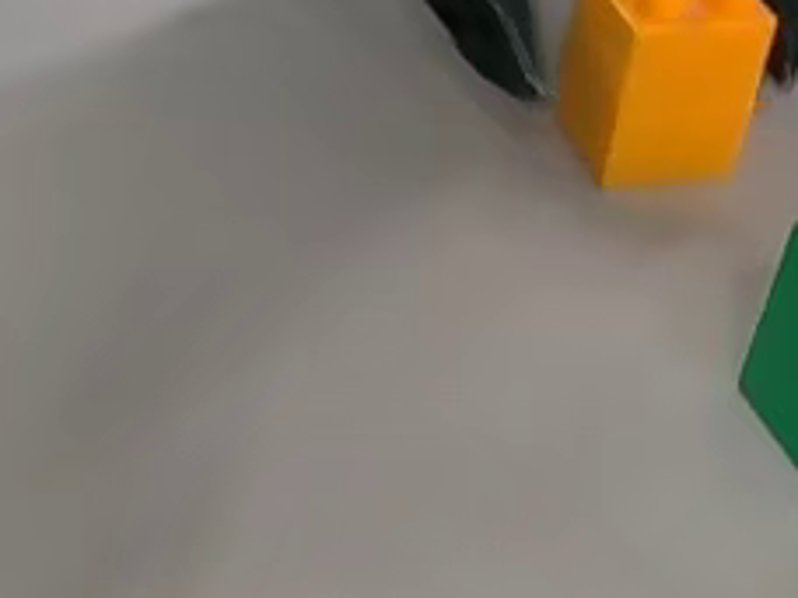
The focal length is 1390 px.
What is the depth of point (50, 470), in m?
0.23
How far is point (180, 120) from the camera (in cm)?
30.2
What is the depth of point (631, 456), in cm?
23.3
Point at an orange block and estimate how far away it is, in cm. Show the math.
Position in the image: (670, 36)
Opposite edges: (569, 41), (756, 85)
Apparent span = sqrt((756 - 569)^2 + (85 - 41)^2) = 192 px
Actual span: about 3.8 cm
Distance = focal length * actual span / apparent span = 1390 * 3.8 / 192 = 27.5 cm
